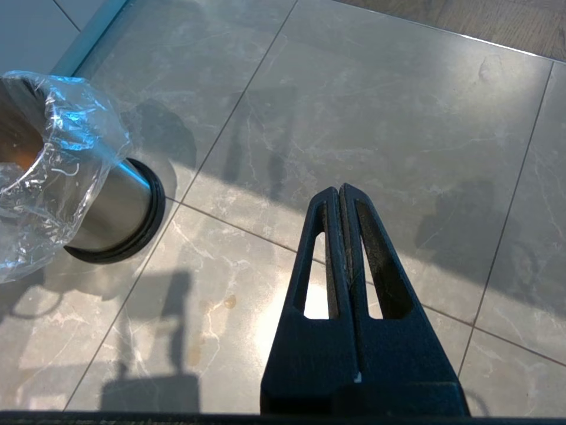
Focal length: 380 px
The spot at pixel (x=529, y=91) lies at roughly 27.3 inches from the camera.
Of the spot at pixel (x=193, y=355) and the spot at pixel (x=89, y=189), the more distant from the viewpoint is the spot at pixel (x=193, y=355).
Measured point to point, the spot at pixel (x=529, y=91) and the spot at pixel (x=453, y=353) are 20.3 inches apart.
The camera is separated from the spot at pixel (x=550, y=89) by 27.1 inches.
Between the spot at pixel (x=453, y=353) and the spot at pixel (x=39, y=341), the one more in the foreground is the spot at pixel (x=453, y=353).
